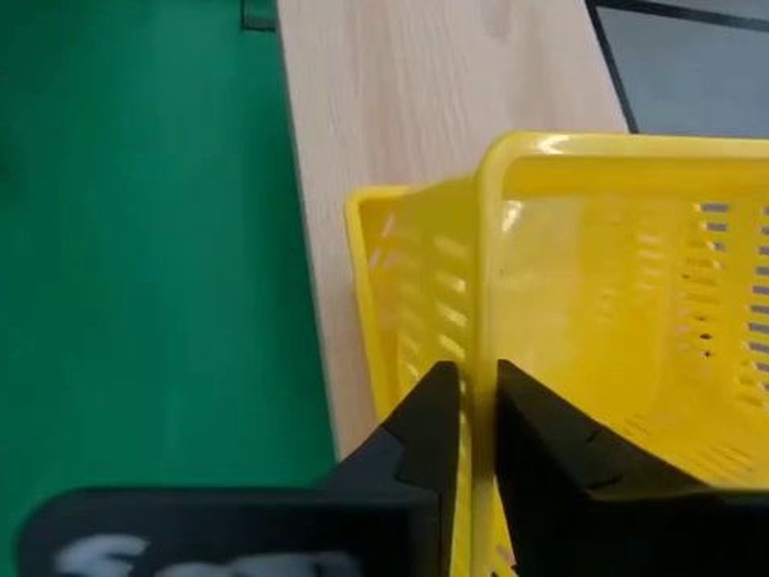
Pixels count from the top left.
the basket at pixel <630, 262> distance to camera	20.0 cm
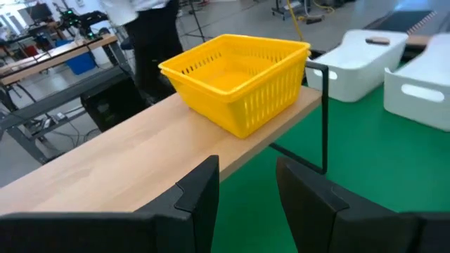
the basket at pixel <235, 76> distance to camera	33.5 cm
